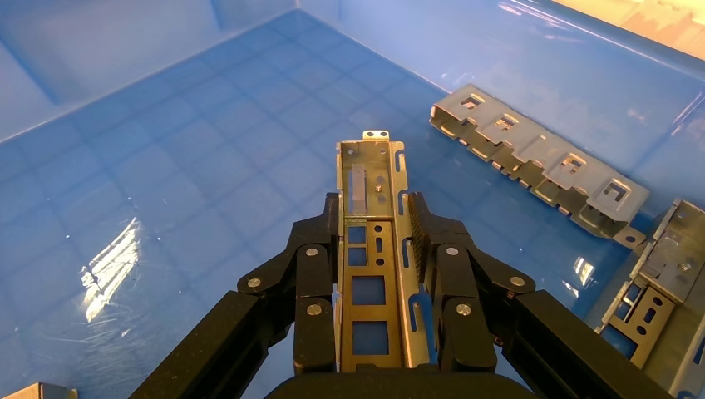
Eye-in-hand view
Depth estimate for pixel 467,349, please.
Estimated at 8.2cm.
